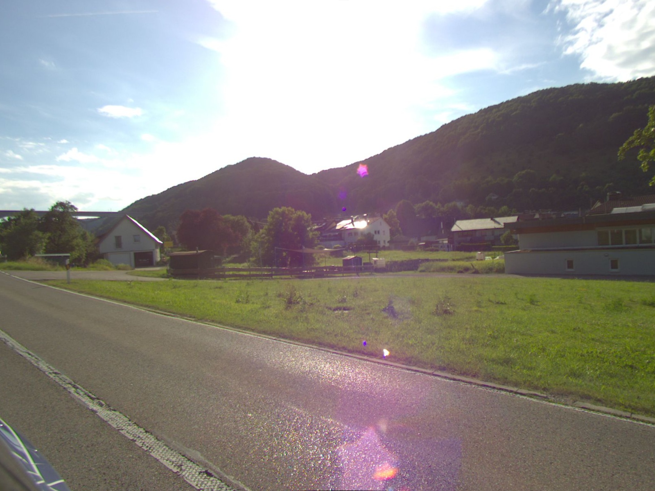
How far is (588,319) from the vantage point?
9.81m

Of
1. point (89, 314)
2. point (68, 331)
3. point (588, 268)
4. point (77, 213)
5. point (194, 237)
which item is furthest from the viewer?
point (194, 237)

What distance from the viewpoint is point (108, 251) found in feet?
226

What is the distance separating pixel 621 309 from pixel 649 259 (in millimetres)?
22075

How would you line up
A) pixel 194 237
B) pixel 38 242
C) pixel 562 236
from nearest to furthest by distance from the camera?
pixel 562 236 < pixel 38 242 < pixel 194 237

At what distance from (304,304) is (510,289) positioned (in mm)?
13154

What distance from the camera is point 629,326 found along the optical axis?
897 cm

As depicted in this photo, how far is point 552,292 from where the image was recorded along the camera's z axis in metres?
19.0

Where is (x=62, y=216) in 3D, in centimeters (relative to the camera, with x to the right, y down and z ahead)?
(-3480, -374, 5557)

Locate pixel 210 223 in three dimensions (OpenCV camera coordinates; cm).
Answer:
(-2087, -384, 7433)

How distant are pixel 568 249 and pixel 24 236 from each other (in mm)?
56060

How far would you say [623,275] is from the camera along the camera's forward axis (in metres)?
30.0

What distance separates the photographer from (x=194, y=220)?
7674 centimetres

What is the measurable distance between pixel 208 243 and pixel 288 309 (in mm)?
63892

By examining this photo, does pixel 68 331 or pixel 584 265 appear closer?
pixel 68 331

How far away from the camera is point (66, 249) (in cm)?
5540

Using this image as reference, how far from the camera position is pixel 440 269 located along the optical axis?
143 ft

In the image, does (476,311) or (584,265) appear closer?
(476,311)

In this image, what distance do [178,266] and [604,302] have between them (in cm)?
2905

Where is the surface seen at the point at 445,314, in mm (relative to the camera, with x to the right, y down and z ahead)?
(3118, 1762, 10671)

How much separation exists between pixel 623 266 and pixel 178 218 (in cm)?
6944

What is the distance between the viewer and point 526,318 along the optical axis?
1021cm

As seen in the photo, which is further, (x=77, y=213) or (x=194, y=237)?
(x=194, y=237)
